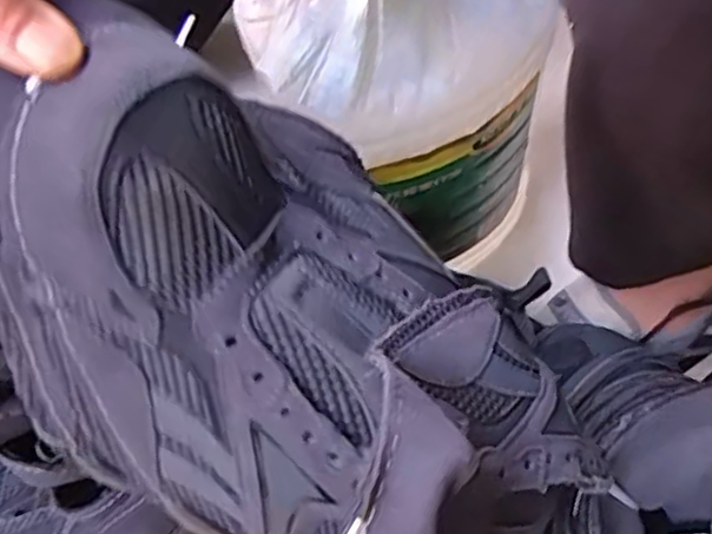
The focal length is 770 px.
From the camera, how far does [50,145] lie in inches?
8.89

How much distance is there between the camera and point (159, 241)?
0.234 m

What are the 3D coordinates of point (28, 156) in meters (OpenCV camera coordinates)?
(-0.091, -0.031, 0.226)

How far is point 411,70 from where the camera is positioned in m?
0.351

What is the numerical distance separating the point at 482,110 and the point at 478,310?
0.396 feet

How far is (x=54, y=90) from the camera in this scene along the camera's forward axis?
0.754 ft

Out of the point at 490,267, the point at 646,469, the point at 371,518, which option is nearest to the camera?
the point at 371,518

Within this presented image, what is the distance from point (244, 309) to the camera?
24.7cm

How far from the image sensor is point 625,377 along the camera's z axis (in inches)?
16.58

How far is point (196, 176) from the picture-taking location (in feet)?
0.772

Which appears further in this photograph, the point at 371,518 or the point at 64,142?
the point at 64,142

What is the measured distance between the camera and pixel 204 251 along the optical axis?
0.239 m

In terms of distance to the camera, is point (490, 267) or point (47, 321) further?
point (490, 267)

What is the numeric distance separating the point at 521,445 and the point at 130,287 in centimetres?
14.7

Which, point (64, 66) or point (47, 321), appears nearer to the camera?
point (64, 66)

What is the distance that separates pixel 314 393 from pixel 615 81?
0.136m

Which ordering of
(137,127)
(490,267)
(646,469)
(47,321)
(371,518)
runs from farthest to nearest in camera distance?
1. (490,267)
2. (646,469)
3. (47,321)
4. (137,127)
5. (371,518)

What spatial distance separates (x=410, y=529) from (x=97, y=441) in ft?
0.443

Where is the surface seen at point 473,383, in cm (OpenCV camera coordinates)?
(4.4, 4.3, 27.7)

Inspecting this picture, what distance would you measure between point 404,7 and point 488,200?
19.9 centimetres

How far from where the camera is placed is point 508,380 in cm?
29.2

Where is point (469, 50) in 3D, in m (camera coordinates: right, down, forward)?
(0.053, -0.100, 0.352)
